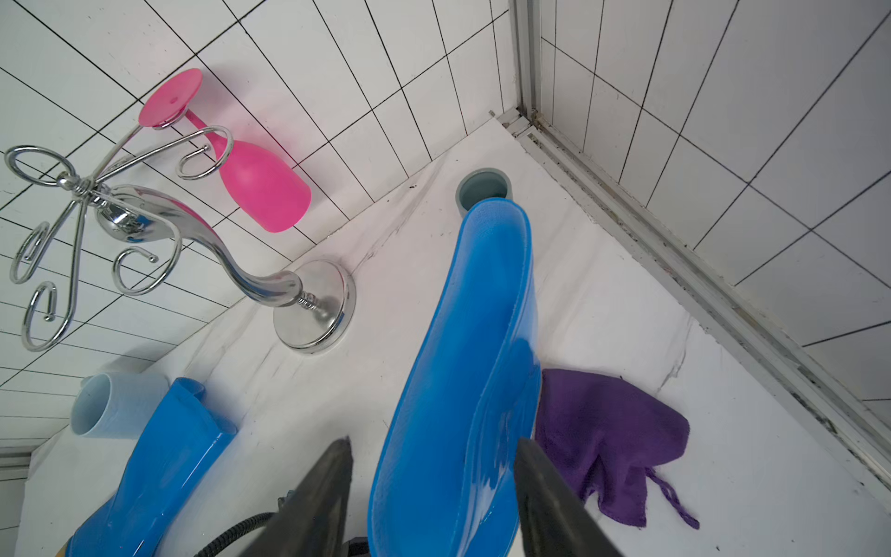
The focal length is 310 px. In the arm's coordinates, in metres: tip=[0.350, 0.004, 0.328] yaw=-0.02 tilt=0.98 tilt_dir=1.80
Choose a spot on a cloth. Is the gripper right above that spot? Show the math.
Cloth: pixel (608, 434)
Where the gripper would land: (531, 451)
Offset right in the image: about 0.077 m
Offset up in the image: about 0.016 m
Image right, in the arm's axes = (cos(yaw), sin(yaw)) = (cos(-0.02), sin(-0.02)) = (1.000, -0.020)
Image up, in the arm's axes = (-sin(yaw), cos(yaw)) = (0.020, 1.000)
Move = offset right * image right + offset up * image up = 0.077 * (1.000, -0.020) + 0.016 * (0.020, 1.000) = (0.077, 0.014) m
New position = tip + move = (0.350, 0.004) + (0.077, 0.014) = (0.427, 0.018) m
Length of the move = sqrt(0.077^2 + 0.014^2) = 0.078 m
Lined up (within 0.02 m)? 0.078 >= 0.02, so no
